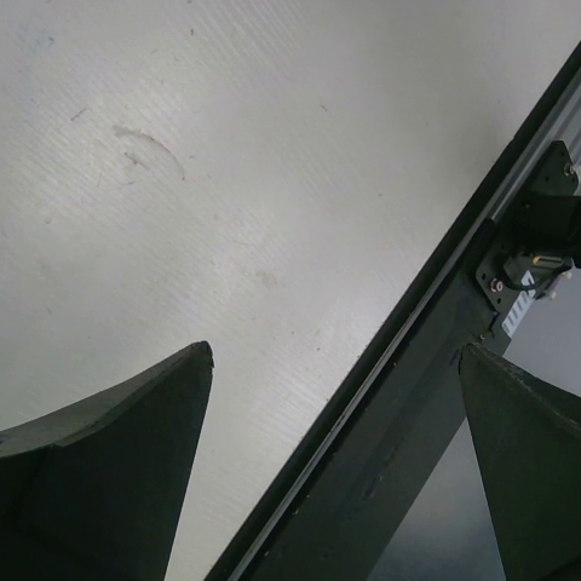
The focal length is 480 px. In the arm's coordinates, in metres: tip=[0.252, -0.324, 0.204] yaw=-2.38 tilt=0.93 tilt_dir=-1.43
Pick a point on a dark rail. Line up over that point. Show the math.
Dark rail: pixel (426, 363)
Where the gripper would land: (152, 284)
Error right in the picture ≈ 0.250 m
Error up in the picture ≈ -0.099 m
Picture right, in the arm's axes = (cos(yaw), sin(yaw)) = (cos(-2.38), sin(-2.38)) = (-0.724, -0.690)
Picture up, in the arm's axes = (-sin(yaw), cos(yaw)) = (0.690, -0.724)
Move = error right × picture right + error up × picture up = 0.250 × (-0.724, -0.690) + (-0.099) × (0.690, -0.724) = (-0.249, -0.101) m
New position = tip + move = (0.252, -0.324) + (-0.249, -0.101) = (0.003, -0.425) m
Distance to move = √((-0.249)² + (-0.101)²) = 0.269 m
Lined up to begin with (within 0.02 m)? 0.269 ≥ 0.02, so no
